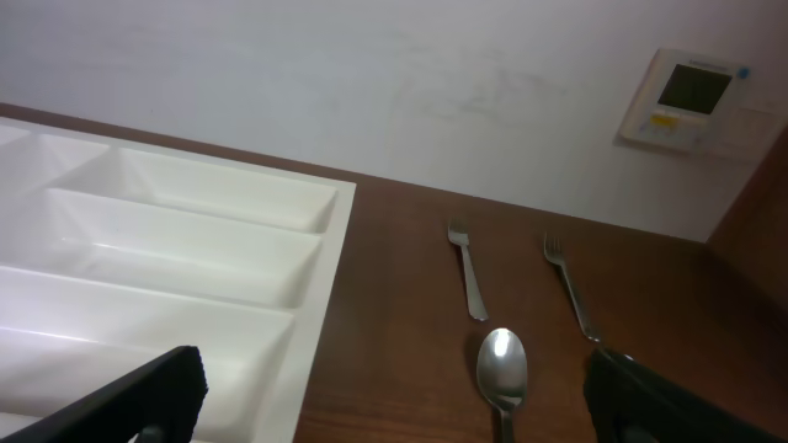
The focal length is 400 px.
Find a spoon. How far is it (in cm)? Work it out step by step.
Pixel: (504, 371)
Opposite edges: (477, 385), (526, 385)
Size in the image = 526 - 477 = 49 px
Real size ≈ 3.8 cm
Depth = focal length × real size / size in the image = 400 × 3.8 / 49 = 31.0 cm
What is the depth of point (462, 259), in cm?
45.9
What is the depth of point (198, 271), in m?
0.357
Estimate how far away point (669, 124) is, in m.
0.574
